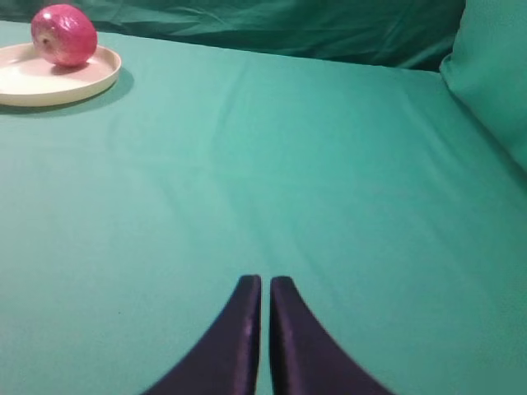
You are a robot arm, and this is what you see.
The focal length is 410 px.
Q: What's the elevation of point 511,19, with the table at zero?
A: 11.8 centimeters
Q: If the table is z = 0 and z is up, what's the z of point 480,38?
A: 8.0 centimeters
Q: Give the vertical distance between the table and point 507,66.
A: 7.3 centimeters
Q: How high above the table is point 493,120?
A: 1.5 centimeters
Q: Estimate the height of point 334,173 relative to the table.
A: 0.0 centimeters
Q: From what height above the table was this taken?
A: 23.5 centimeters
